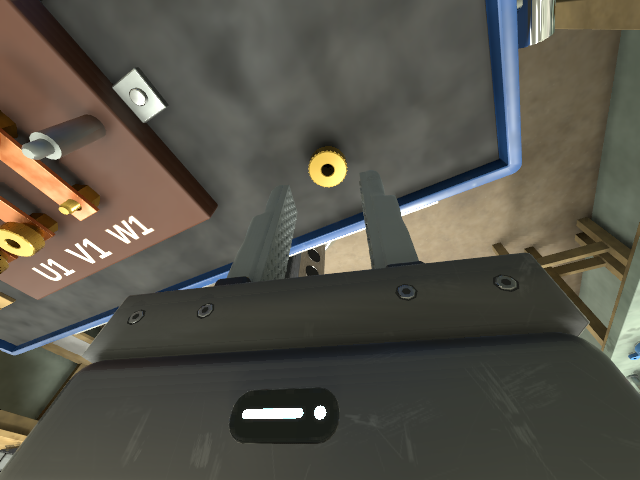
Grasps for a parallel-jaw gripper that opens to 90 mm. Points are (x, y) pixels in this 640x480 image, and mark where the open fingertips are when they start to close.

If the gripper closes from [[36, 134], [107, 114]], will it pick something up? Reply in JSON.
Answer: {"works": true}

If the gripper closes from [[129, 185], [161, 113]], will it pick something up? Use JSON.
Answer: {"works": false, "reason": "misses"}

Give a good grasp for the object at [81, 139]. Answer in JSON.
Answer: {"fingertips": [[25, 126], [128, 143]]}

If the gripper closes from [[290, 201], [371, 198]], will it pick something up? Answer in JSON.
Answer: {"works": false, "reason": "misses"}

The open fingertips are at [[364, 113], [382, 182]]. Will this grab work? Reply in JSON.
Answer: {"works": false, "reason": "misses"}

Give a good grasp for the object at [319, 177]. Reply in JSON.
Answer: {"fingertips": [[295, 160], [361, 163]]}

